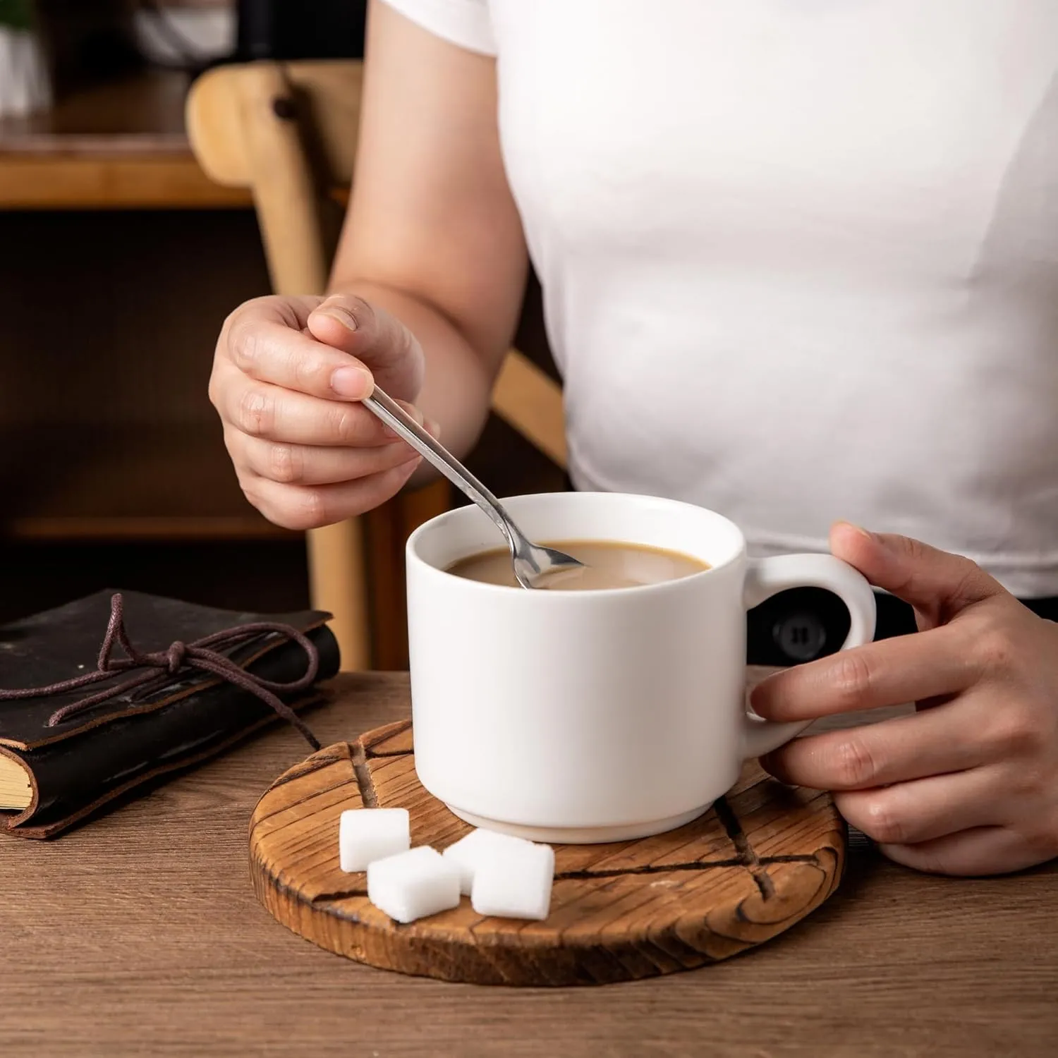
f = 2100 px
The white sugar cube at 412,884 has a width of 18 millimetres.
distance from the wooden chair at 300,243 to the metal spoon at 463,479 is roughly 385 millimetres
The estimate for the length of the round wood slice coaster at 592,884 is 149 millimetres.
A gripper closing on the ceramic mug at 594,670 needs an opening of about 92 millimetres.
